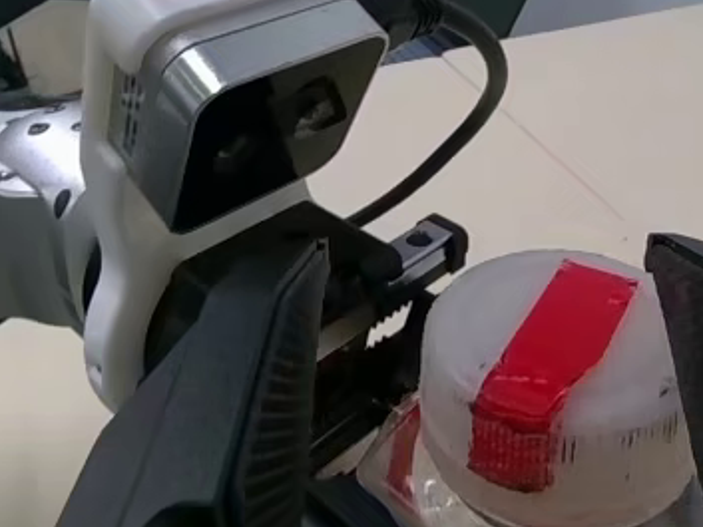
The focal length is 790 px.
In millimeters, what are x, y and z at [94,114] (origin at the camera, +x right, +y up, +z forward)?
(-48, 28, 152)

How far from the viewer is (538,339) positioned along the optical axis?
0.364 feet

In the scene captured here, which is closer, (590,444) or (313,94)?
(590,444)

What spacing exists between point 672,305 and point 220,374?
0.055m

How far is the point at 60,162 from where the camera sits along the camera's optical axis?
21.4cm

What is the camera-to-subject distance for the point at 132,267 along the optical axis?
0.576 feet

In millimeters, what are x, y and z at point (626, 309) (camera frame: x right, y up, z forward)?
(39, -7, 112)

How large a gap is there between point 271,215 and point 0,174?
9.1 centimetres

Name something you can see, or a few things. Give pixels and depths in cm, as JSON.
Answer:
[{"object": "cap", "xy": [564, 390], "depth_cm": 10.4}]

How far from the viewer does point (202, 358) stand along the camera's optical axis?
74 millimetres

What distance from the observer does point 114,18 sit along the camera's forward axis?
0.130 m

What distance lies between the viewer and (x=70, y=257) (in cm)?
21.0

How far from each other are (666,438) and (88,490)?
7.2 cm

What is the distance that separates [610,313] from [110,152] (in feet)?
0.325

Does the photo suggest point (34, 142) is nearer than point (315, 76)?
No

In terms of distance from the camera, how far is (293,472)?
0.078 metres

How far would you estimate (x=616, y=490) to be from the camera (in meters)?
0.106

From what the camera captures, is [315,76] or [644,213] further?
[644,213]
